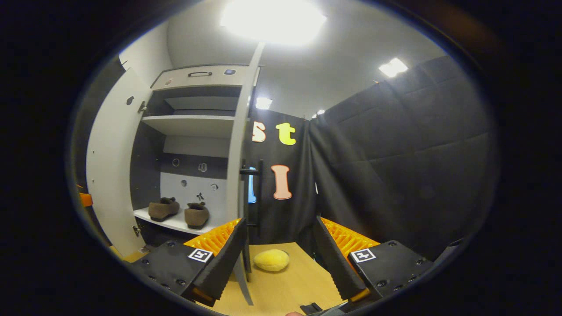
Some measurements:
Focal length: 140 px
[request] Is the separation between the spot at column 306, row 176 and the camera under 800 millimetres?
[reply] nope
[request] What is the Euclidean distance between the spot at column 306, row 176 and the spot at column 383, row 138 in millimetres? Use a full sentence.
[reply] A straight line from the spot at column 306, row 176 to the spot at column 383, row 138 would be 689 millimetres long.
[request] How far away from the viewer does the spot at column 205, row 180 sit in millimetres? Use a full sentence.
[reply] The range from the camera to the spot at column 205, row 180 is 642 millimetres.
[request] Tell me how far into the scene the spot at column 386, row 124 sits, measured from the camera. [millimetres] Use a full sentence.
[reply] In camera coordinates, the spot at column 386, row 124 has a depth of 610 millimetres.
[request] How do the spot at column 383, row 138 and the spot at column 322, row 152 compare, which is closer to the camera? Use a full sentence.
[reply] When the spot at column 383, row 138 and the spot at column 322, row 152 are compared by distance to the camera, the closer is the spot at column 383, row 138.
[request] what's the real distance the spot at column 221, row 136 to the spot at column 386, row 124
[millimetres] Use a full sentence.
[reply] distance from the spot at column 221, row 136 to the spot at column 386, row 124 is roughly 909 millimetres
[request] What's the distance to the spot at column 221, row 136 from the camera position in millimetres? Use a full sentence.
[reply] The depth at the spot at column 221, row 136 is 663 millimetres.
